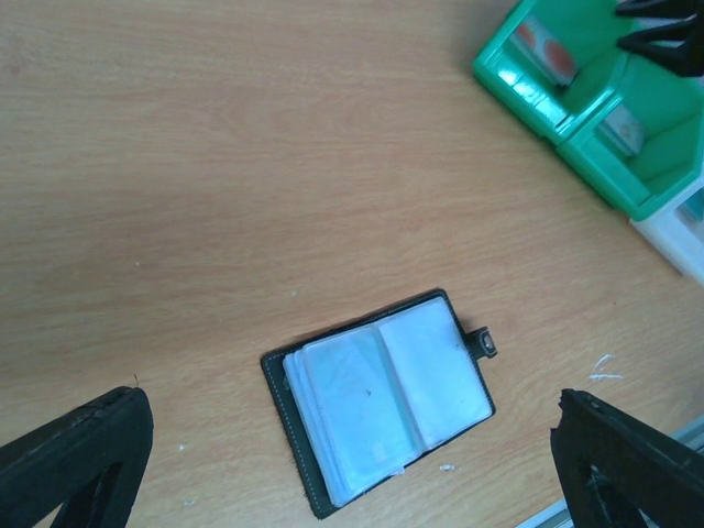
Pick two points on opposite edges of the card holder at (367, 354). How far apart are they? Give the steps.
True span ≈ 10.0 cm
Edges: (361, 318), (415, 460)
Span in the image = √((415 − 361)² + (460 − 318)²) = 152 px
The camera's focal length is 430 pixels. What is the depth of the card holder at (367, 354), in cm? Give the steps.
Distance from the camera = focal length × true span / span in the image = 430 × 10.0 / 152 = 28.3 cm
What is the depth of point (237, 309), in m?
0.28
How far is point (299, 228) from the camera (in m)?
0.31
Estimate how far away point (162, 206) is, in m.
0.28
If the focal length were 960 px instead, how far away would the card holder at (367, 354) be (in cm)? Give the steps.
Distance from the camera = focal length × true span / span in the image = 960 × 10.0 / 152 = 63.2 cm
